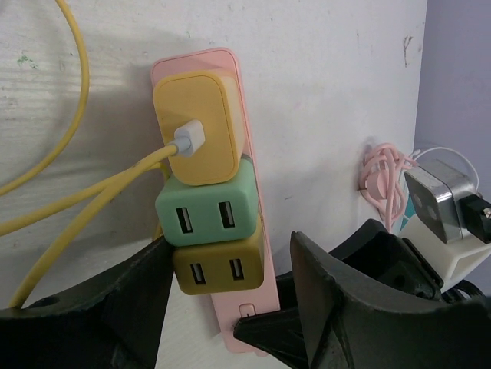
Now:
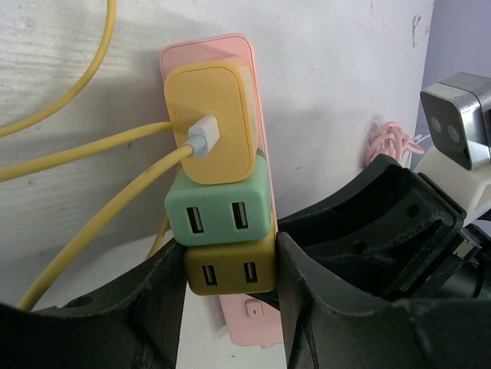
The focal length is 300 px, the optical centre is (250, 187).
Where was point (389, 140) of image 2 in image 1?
[383, 161]
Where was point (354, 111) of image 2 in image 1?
[345, 136]
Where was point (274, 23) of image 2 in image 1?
[256, 65]
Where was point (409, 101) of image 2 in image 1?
[404, 119]
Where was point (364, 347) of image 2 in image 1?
on the gripper
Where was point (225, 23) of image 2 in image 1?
hidden
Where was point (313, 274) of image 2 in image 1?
on the gripper
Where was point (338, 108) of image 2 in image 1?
[328, 136]
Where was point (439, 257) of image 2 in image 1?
hidden
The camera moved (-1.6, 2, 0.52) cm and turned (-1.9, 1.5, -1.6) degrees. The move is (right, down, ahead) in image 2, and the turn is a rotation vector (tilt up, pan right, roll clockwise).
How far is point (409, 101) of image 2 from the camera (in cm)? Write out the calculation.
Same point in image 1: (404, 119)
Lens distortion: small
With the camera's turn undone = (404, 119) rotated by (1.9, -1.5, 1.6) degrees = (397, 114)
Shift in y = 114 − 101 = 13 px
Pixels from centre = 114 − 187 = -73 px
Depth = (focal length × move down − pixels from centre × move ahead) ÷ shift = (300 × 2 − (-73) × 0.52) ÷ 13 = (600 − (-37.96)) ÷ 13 = 637.96 ÷ 13 = 49.1 cm
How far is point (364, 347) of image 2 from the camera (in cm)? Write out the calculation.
Same point in image 1: it moves with the camera, so can't triangulate
Depth by eye ≈ 4.8 cm
